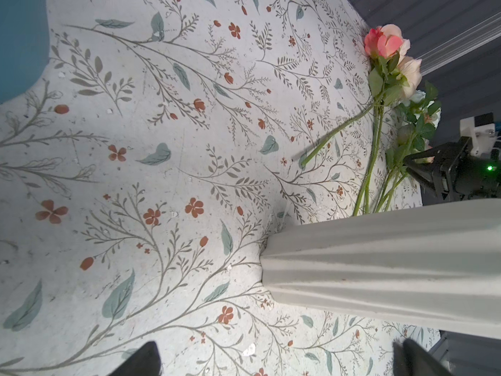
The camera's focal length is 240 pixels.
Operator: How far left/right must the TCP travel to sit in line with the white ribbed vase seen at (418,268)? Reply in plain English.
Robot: The lateral offset of the white ribbed vase seen at (418,268) from the gripper fingertips is 8.6 centimetres right.
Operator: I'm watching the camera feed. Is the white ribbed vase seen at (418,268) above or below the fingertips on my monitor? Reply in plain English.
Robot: In the 2D image, the white ribbed vase seen at (418,268) is above the fingertips.
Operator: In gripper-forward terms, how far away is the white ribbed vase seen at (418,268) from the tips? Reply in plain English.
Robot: The approach depth from the fingertips to the white ribbed vase seen at (418,268) is about 5.5 centimetres.
